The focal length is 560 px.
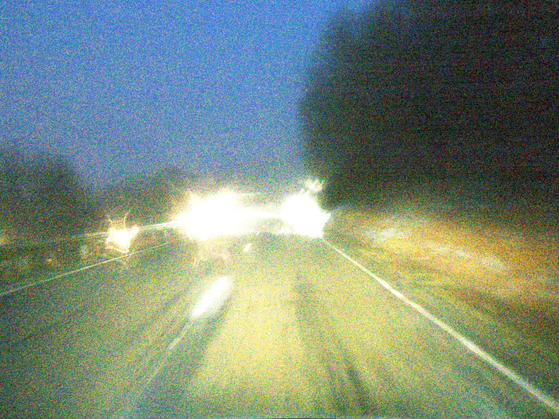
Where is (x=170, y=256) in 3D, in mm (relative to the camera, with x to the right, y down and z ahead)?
(-3374, 1379, 17616)

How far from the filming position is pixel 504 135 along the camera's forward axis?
17.5 m

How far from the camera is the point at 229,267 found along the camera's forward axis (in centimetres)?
1468

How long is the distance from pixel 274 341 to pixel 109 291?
4.74m

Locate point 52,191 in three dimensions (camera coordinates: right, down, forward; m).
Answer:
(-30.53, -2.37, 76.60)

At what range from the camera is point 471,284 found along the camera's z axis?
10.5m

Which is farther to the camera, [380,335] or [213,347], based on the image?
[380,335]

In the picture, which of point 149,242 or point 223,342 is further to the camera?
point 149,242

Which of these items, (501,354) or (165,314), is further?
(165,314)

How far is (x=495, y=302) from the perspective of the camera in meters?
8.67

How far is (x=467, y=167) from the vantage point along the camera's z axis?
2223cm

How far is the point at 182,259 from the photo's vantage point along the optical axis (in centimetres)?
1668

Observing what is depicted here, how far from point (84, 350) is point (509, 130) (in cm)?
1504

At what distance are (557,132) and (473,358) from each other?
37.4 feet

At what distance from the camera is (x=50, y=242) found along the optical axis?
13707 mm

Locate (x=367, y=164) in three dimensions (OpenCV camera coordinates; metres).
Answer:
(7.11, -3.45, 45.26)

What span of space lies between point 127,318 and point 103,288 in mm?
3212

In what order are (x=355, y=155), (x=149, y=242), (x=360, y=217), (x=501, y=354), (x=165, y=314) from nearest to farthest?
1. (x=501, y=354)
2. (x=165, y=314)
3. (x=149, y=242)
4. (x=360, y=217)
5. (x=355, y=155)

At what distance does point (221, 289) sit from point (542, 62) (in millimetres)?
10354

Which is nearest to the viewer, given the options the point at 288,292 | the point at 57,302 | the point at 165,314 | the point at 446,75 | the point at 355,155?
the point at 165,314

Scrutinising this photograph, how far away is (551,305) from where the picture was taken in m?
7.71

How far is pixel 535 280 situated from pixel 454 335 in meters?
3.09

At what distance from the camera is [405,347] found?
6.25 m
